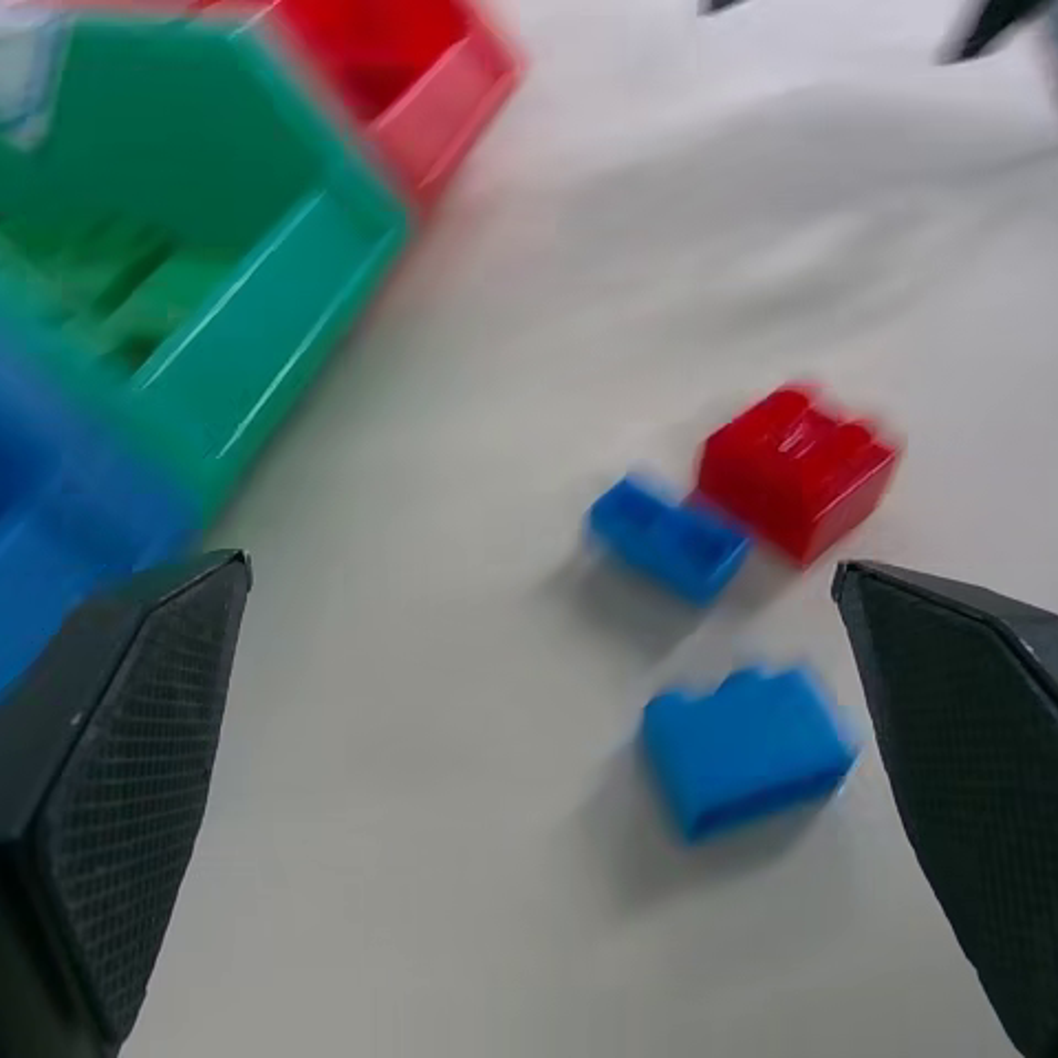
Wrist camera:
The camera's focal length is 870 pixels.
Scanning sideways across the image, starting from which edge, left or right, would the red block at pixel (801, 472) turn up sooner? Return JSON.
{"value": "right"}
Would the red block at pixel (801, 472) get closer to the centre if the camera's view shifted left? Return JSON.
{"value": "no"}
